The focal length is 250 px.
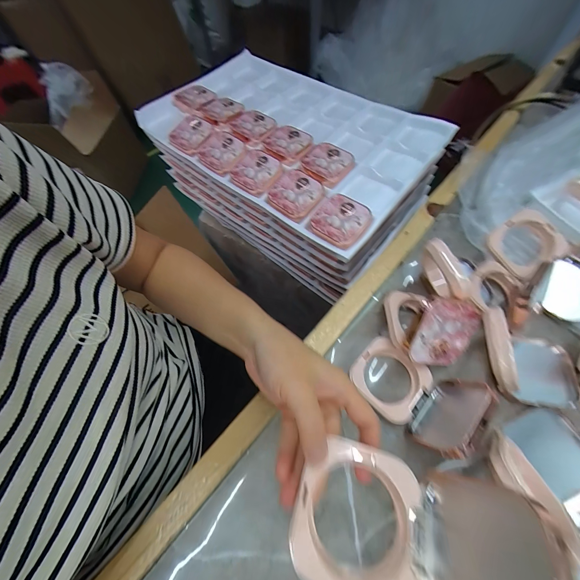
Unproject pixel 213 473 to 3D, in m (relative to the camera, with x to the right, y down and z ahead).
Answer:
(-0.076, 0.183, 0.250)

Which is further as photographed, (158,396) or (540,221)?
(540,221)

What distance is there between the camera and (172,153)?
536mm

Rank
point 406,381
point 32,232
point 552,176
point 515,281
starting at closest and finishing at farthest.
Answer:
point 32,232
point 406,381
point 515,281
point 552,176

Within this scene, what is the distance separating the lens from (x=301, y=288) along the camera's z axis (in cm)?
60.6

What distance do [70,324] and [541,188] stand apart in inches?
23.68

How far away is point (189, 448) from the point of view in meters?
0.312

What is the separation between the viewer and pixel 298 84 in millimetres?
594

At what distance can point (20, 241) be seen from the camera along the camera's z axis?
0.168 metres

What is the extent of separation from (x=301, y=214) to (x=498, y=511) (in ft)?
1.243

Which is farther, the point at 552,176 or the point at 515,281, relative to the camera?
the point at 552,176

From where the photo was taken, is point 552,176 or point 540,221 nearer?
point 540,221

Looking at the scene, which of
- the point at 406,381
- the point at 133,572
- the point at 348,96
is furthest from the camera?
the point at 348,96

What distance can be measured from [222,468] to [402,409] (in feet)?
0.655

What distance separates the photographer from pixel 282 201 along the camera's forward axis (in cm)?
40.8

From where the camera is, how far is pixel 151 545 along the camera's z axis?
0.730 ft

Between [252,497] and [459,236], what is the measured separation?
44.9 cm

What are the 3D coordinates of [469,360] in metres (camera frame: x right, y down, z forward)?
(0.221, 0.087, 0.309)

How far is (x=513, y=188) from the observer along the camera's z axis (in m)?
0.366

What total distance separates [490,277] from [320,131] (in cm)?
42.2

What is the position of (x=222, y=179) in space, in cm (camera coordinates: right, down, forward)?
(-12.6, -20.5, 46.4)

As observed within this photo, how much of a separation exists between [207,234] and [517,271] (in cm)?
69.2

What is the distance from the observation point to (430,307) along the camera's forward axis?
0.843 ft
